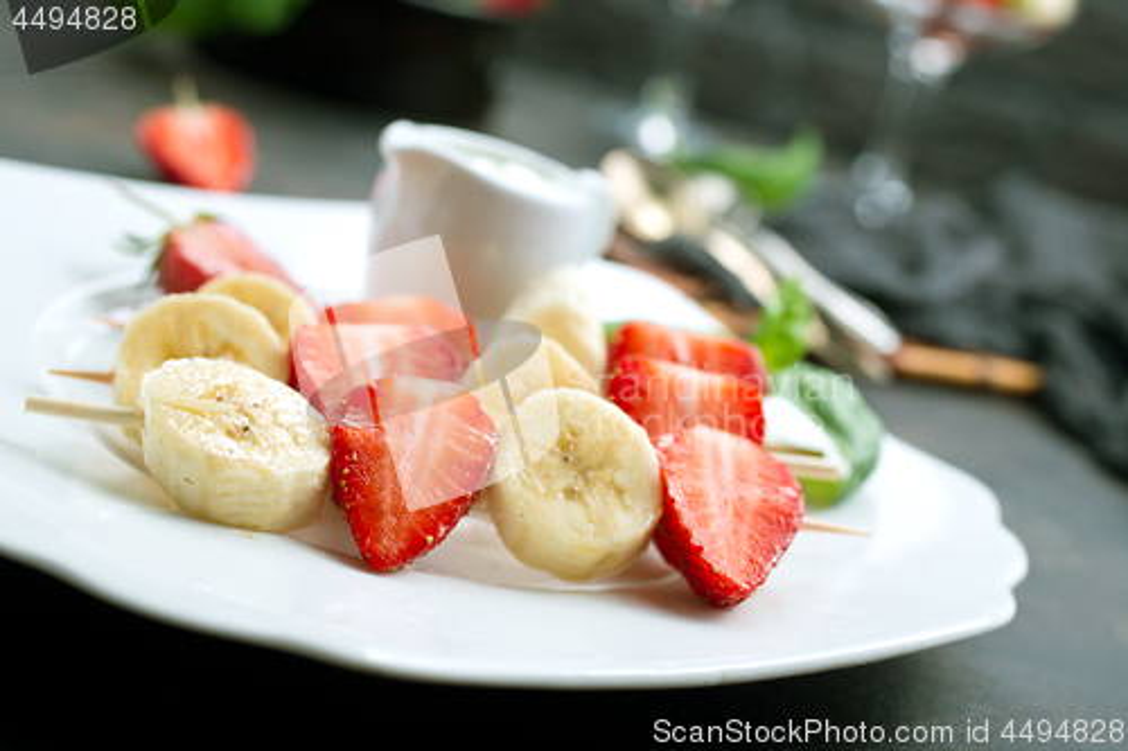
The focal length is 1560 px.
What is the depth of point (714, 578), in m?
0.256
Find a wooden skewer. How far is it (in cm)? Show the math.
Location: (138, 422)
Edge pixels: (30, 402), (856, 531)
Apparent size = √((856 - 30)² + (531 - 402)²) = 836 px
Real size ≈ 13.1 cm
Depth = focal length × real size / apparent size = 1560 × 13.1 / 836 = 24.4 cm
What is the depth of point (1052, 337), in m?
0.466
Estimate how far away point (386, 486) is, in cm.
25.0
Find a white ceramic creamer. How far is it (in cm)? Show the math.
Location: (479, 215)
Edge pixels: (373, 210), (614, 222)
Apparent size = √((614 - 373)² + (222 - 210)²) = 241 px
Real size ≈ 5.2 cm
Depth = focal length × real size / apparent size = 1560 × 5.2 / 241 = 33.7 cm
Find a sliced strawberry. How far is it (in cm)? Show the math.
Location: (407, 465)
Edge pixels: (377, 569), (434, 382)
Apparent size = √((434 - 377)² + (569 - 382)²) = 195 px
Real size ≈ 3.2 cm
Depth = focal length × real size / apparent size = 1560 × 3.2 / 195 = 25.6 cm
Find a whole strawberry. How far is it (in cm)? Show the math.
Location: (199, 143)
Edge pixels: (145, 113), (253, 172)
Apparent size = √((253 - 145)² + (172 - 113)²) = 123 px
Real size ≈ 3.5 cm
Depth = focal length × real size / apparent size = 1560 × 3.5 / 123 = 44.4 cm
